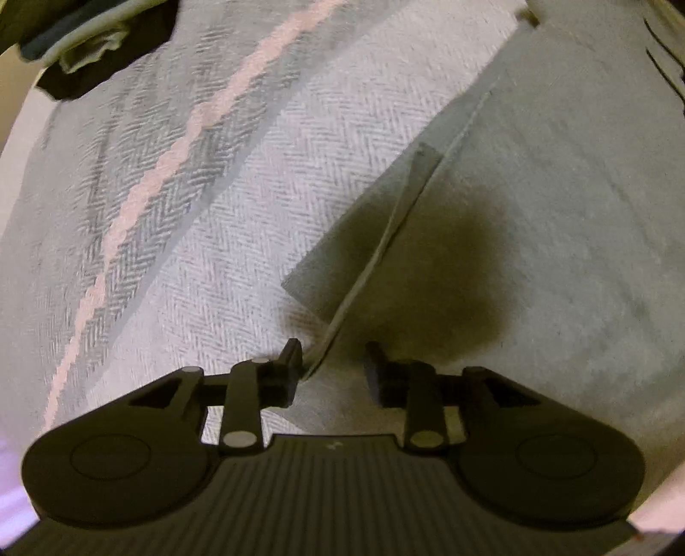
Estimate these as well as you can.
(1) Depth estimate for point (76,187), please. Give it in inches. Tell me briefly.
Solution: I'd estimate 10.3 inches.
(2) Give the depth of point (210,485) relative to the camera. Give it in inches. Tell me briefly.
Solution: The depth is 1.8 inches.
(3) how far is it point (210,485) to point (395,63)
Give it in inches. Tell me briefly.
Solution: Best guess: 9.1 inches.
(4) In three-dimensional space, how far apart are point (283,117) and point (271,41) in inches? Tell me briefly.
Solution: ~3.0 inches
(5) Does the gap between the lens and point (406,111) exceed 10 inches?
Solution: No
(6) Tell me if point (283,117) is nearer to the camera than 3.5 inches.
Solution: No
